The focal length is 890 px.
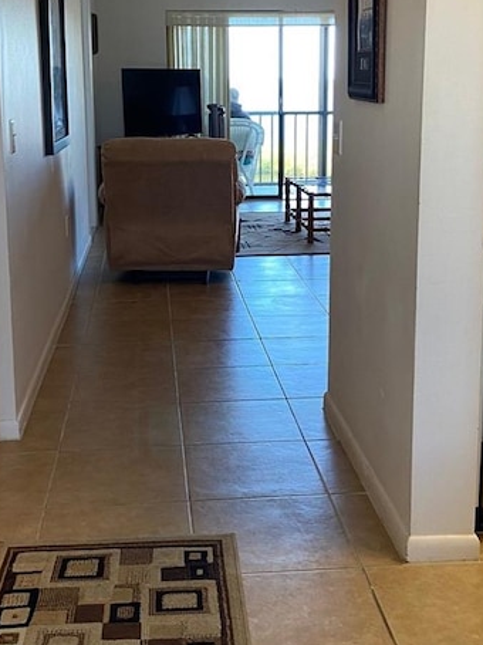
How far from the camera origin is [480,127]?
2302 millimetres

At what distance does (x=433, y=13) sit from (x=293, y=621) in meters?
1.59

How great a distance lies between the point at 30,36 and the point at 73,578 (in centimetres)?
239

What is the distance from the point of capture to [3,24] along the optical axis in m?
3.21

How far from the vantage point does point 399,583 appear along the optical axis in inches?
99.4

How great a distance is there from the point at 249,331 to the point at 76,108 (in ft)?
7.79

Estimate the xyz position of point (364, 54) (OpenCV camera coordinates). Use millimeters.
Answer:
(395, -859, 2805)

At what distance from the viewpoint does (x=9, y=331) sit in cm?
339

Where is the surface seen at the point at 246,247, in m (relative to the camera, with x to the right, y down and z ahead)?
(0.04, -0.59, 7.03)

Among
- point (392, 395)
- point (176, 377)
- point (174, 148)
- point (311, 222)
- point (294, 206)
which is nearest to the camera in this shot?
point (392, 395)

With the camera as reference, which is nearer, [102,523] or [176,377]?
[102,523]

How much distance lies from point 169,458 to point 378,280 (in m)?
1.04

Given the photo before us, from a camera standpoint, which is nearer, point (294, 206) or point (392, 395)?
point (392, 395)

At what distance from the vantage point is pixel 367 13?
2.76 meters

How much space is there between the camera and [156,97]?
8.28 metres

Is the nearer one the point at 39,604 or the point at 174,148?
the point at 39,604

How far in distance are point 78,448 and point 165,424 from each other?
1.24 ft

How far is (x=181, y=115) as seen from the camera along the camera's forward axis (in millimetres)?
8360

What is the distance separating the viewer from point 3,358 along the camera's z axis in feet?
11.1

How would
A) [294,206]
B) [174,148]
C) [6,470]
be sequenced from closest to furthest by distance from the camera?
[6,470] < [174,148] < [294,206]

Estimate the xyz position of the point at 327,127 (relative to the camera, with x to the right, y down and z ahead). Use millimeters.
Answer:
(910, -2068, 9315)

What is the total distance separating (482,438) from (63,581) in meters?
1.25

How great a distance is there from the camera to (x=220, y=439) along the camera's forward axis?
3445 mm
